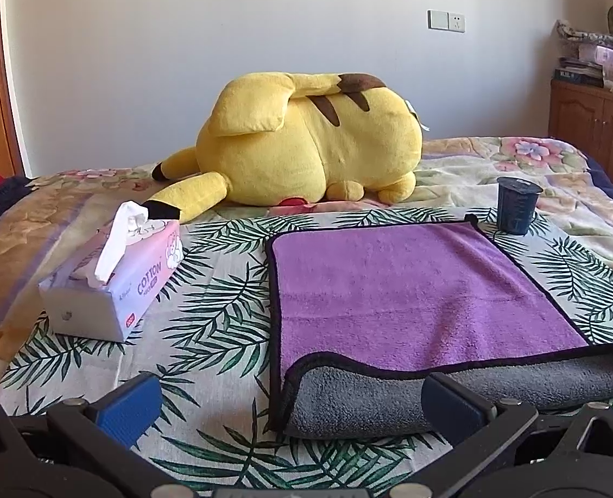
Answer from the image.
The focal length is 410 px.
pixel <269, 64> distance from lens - 1.50 m
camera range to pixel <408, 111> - 0.65 m
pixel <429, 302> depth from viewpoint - 0.36 m
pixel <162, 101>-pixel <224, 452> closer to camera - pixel <224, 452>
